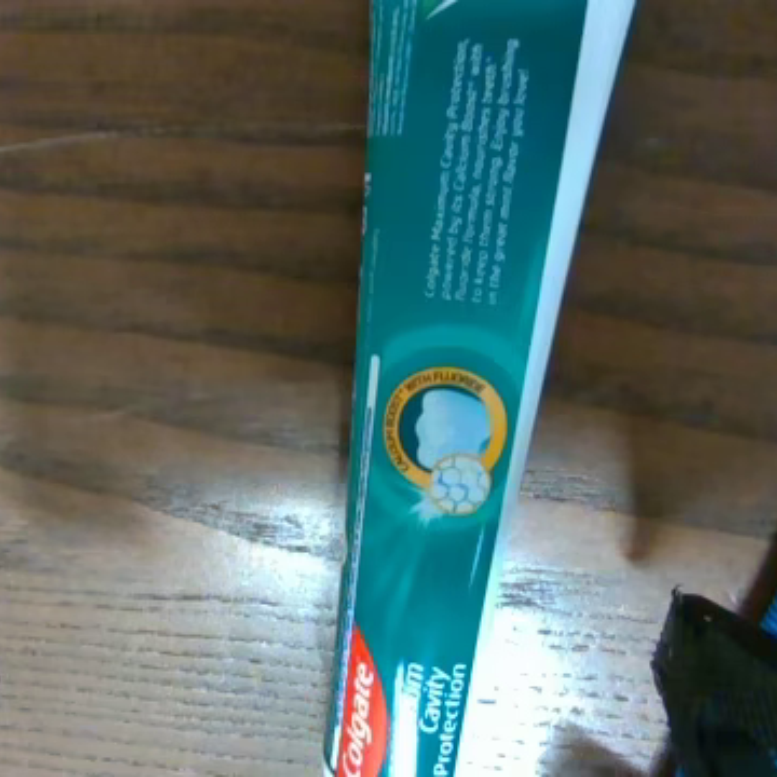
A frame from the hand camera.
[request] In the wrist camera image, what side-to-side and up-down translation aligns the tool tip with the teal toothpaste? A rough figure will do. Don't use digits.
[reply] two centimetres to the right; seven centimetres up
